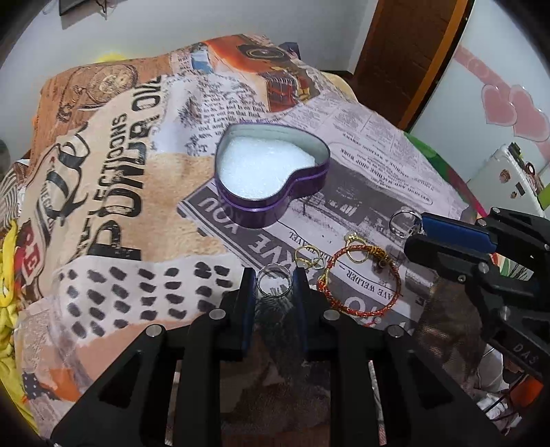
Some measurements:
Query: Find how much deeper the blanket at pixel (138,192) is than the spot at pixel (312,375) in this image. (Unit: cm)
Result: 5.0
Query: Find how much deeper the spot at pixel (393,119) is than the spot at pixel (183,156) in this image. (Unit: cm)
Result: 135.6
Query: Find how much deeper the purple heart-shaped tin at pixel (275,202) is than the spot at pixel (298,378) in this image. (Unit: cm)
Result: 6.0
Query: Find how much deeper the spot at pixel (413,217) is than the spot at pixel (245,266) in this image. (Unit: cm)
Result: 2.6
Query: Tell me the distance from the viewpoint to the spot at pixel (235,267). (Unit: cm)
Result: 14.2
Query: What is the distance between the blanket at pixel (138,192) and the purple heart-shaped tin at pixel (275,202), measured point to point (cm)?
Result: 11.3
